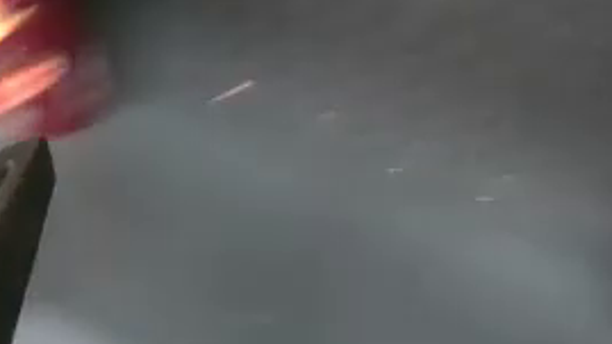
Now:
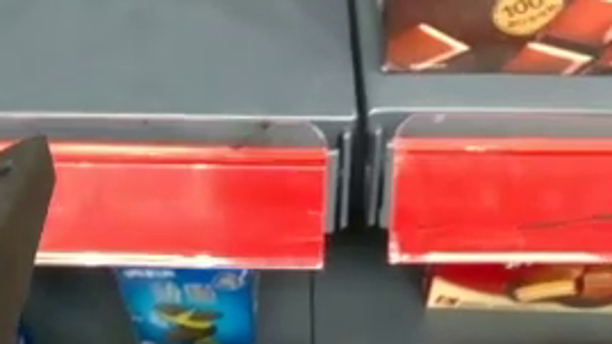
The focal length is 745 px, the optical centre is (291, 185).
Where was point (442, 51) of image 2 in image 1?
out of view
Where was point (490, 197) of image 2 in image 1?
out of view
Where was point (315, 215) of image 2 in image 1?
out of view
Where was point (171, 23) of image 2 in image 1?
out of view
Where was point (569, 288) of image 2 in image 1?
out of view
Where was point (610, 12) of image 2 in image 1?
out of view
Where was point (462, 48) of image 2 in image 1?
out of view
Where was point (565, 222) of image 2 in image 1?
out of view
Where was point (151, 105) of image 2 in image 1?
out of view
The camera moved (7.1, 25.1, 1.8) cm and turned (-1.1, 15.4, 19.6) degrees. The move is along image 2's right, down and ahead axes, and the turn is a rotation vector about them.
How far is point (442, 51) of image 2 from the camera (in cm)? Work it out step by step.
Same point in image 1: out of view, so can't triangulate
Depth ≈ 22.8 cm
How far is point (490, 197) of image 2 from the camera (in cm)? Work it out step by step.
Same point in image 1: out of view, so can't triangulate
Depth ≈ 23.0 cm
